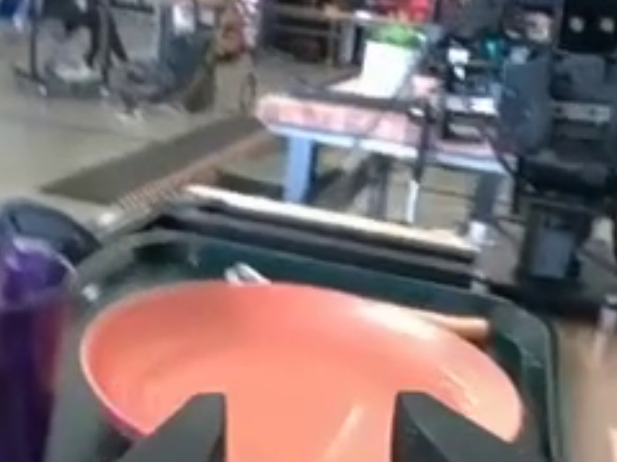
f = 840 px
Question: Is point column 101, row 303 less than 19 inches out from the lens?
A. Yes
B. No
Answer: B

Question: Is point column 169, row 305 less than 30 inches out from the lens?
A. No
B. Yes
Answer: B

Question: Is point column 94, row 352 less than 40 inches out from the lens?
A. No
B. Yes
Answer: B

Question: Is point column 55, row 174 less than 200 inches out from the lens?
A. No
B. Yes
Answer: B

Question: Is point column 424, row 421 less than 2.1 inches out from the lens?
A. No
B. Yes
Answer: A

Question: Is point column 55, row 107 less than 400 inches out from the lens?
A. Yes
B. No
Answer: A

